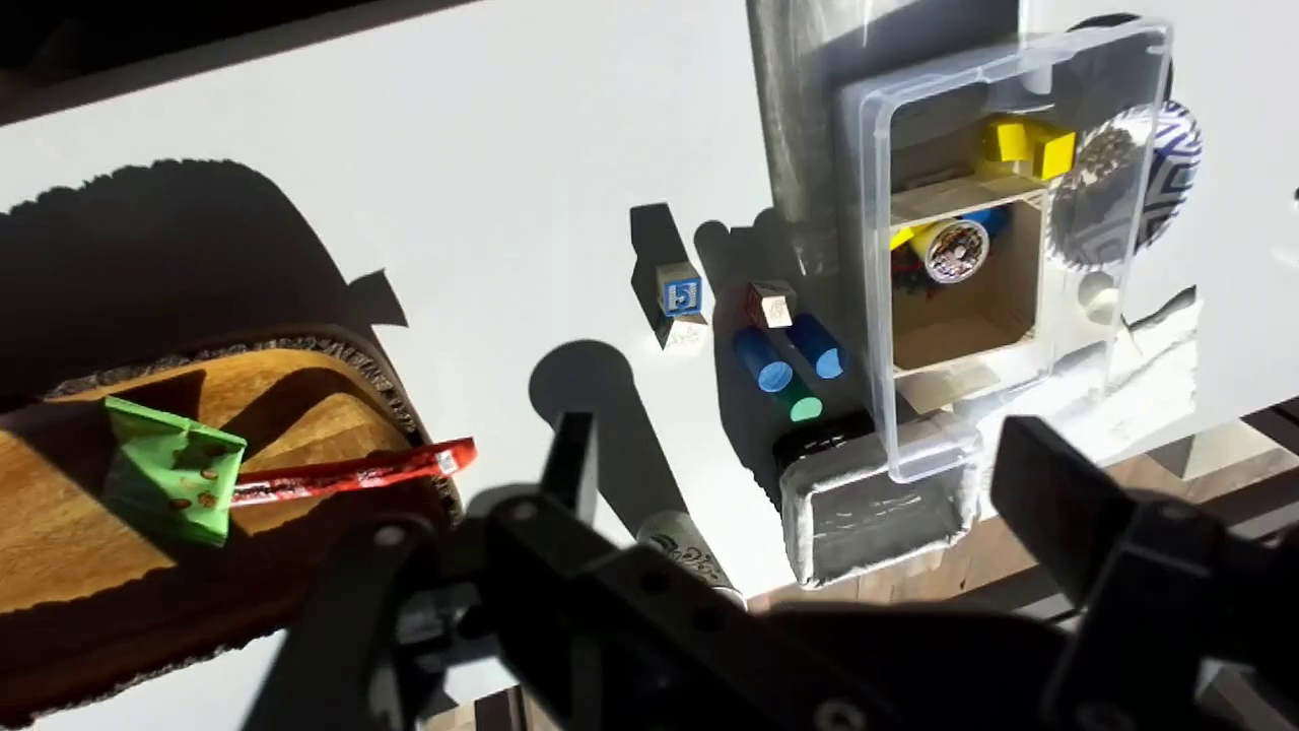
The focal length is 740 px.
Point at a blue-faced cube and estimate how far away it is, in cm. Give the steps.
Position in the image: (678, 277)
Endpoints: (675, 264), (684, 315)
Size in pixels = sqrt((684 - 675)^2 + (315 - 264)^2) = 52 px
Actual size: about 3.9 cm
Depth = focal length * actual size / size in pixels = 740 * 3.9 / 52 = 55.5 cm
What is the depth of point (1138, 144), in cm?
54.6
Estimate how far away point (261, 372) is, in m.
0.525
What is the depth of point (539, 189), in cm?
52.3
